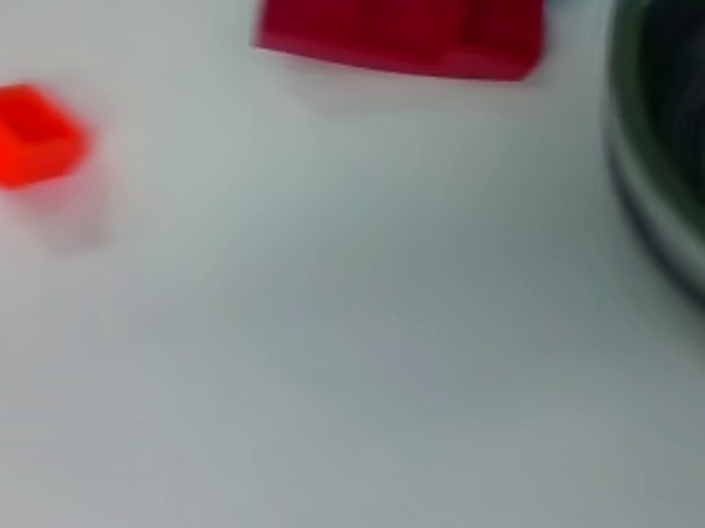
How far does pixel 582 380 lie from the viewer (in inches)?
8.89

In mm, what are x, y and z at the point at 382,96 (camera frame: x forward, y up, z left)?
(243, 29, -5)

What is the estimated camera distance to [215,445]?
233 millimetres

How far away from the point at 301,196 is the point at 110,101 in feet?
0.128

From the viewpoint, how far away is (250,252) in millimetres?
240

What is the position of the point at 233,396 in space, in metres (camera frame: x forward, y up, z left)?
(0.234, -0.021, 0.019)

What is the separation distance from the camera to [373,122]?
242 mm

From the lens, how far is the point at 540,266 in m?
0.231

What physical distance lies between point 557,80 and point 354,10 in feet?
0.120

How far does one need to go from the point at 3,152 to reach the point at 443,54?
2.92 inches

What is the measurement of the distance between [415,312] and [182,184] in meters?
0.047

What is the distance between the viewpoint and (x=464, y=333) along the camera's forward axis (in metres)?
0.231

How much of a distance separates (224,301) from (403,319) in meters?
0.030

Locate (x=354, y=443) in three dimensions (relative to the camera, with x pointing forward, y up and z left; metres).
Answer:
(0.229, -0.029, 0.000)

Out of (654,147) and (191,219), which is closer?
(654,147)

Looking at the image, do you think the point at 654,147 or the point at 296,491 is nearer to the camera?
the point at 654,147

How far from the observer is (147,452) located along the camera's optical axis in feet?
0.768

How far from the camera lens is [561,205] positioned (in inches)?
9.18

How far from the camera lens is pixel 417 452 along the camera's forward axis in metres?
0.227

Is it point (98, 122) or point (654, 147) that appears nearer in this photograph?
point (654, 147)

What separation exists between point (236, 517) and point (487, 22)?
90mm
